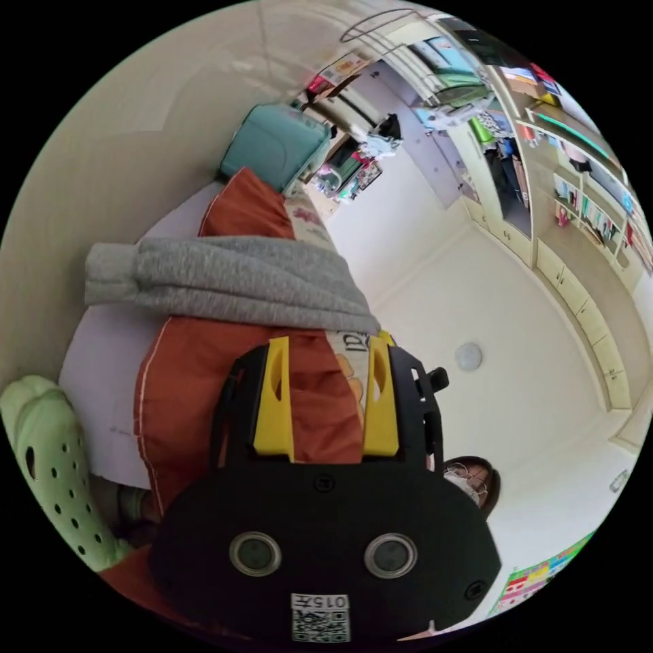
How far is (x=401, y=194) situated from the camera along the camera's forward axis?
162.2cm

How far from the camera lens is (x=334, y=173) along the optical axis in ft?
4.319

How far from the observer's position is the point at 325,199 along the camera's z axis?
1571 millimetres
